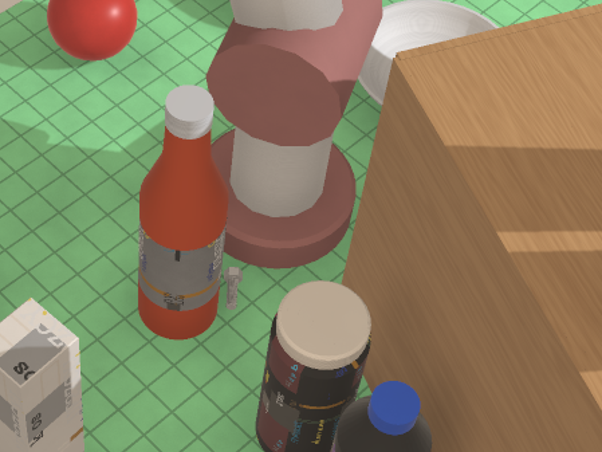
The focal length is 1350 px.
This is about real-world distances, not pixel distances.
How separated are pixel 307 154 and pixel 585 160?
0.260 metres

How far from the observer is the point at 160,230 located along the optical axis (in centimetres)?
89.5

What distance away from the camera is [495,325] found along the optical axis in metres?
0.763

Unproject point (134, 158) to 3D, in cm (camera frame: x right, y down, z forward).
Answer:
(-13.5, -5.4, 109.6)

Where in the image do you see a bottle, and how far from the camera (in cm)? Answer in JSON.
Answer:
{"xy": [183, 223], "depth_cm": 88.6}

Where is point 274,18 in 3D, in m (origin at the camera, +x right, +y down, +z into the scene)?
(-0.017, -0.134, 0.868)

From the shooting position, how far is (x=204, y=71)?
1160mm

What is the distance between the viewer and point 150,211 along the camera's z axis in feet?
2.921

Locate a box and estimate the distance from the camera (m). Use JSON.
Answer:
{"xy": [32, 411], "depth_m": 0.775}

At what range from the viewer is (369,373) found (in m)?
0.985

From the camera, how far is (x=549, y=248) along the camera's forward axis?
0.729 meters

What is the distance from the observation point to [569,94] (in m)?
0.797

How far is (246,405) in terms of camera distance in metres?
0.974
